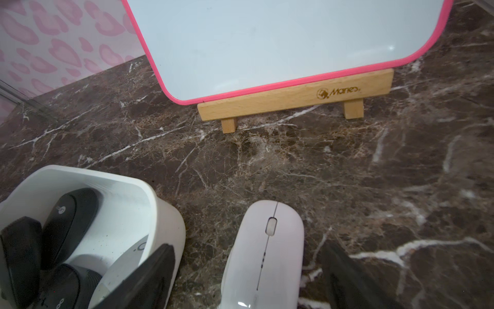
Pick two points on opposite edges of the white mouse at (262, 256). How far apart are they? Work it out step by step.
Physical size ≈ 6.0 cm
Edge pixels: (230, 253), (302, 260)
Size in pixels = √((302 - 230)² + (260 - 253)²) = 72 px
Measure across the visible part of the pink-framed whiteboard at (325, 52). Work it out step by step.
Physical size ≈ 27.7 cm
Edge pixels: (145, 52), (425, 52)
Size in pixels = 425 - 145 = 280 px
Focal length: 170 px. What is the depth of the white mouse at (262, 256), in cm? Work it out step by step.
Distance = focal length · physical size / size in pixels = 170 · 6.0 / 72 = 14.2 cm
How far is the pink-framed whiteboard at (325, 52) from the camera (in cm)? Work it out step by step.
Distance = focal length · physical size / size in pixels = 170 · 27.7 / 280 = 16.8 cm
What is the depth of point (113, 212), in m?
0.243
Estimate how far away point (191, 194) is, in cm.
22.3
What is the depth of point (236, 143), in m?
0.238
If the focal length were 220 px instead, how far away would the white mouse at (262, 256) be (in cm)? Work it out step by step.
Distance = focal length · physical size / size in pixels = 220 · 6.0 / 72 = 18.3 cm
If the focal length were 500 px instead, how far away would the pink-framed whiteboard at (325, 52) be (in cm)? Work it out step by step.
Distance = focal length · physical size / size in pixels = 500 · 27.7 / 280 = 49.5 cm
